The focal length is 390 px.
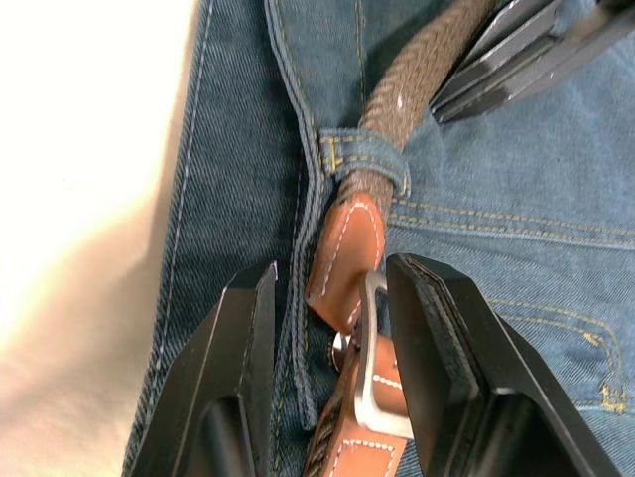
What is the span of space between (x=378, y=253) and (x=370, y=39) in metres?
0.092

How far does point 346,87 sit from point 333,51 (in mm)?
15

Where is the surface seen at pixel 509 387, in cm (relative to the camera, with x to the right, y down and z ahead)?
(2.8, 2.2, 5.6)

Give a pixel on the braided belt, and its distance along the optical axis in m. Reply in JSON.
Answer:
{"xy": [416, 83], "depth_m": 0.136}

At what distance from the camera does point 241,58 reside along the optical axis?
0.421 ft

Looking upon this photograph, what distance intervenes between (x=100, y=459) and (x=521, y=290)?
16.0 centimetres

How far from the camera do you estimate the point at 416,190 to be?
0.149m

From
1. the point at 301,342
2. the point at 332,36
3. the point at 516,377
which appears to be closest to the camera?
the point at 516,377

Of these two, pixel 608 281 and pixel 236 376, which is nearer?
pixel 236 376

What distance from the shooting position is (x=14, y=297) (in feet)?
0.337

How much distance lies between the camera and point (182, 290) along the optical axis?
0.360 ft

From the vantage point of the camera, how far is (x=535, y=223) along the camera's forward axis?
17.8cm

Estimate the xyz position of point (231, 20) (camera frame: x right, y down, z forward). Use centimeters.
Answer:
(-2.9, -7.2, 13.0)

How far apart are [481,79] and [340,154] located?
0.073 meters

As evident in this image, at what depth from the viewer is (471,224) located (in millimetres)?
161

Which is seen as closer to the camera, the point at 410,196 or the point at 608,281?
the point at 410,196

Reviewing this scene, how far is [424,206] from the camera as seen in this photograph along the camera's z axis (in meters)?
0.150

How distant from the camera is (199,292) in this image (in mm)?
111
